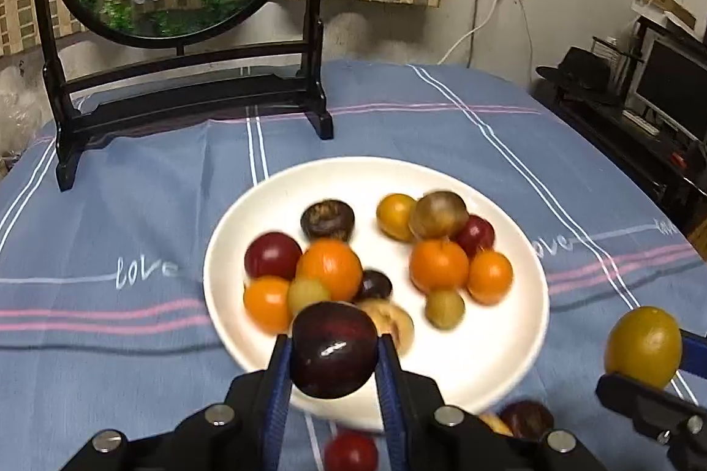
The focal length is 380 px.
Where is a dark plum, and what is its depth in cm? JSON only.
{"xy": [333, 339], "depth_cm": 10.8}
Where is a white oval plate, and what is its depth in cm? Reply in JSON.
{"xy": [476, 361], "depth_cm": 24.0}
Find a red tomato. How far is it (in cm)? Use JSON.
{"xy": [350, 458], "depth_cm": 17.6}
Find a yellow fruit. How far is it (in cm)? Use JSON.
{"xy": [643, 350], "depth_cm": 10.7}
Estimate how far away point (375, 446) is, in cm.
18.4
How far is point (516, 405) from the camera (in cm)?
20.4
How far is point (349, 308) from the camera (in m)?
0.12
